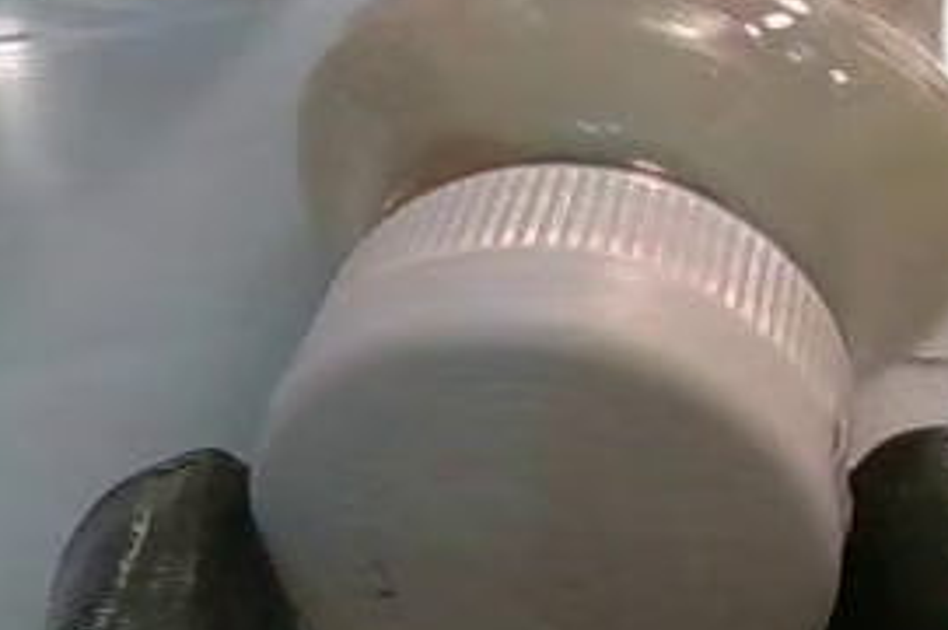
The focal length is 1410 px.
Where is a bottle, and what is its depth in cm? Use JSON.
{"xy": [652, 155], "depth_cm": 9.9}
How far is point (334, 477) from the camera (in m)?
0.091
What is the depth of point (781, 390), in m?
0.086
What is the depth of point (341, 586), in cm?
9.6
